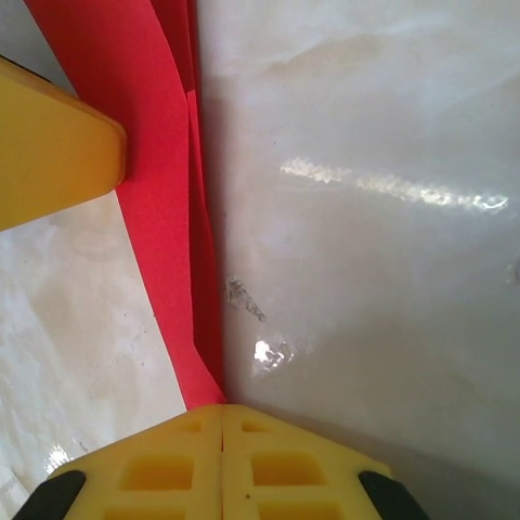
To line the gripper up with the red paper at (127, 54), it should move 1 inch to the left and 3 inches up.
